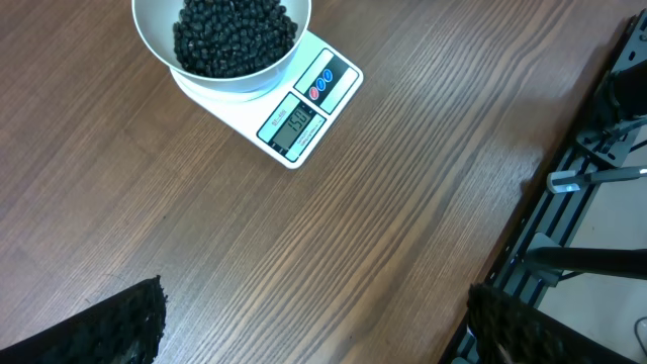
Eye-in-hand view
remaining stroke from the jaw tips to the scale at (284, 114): 12 in.
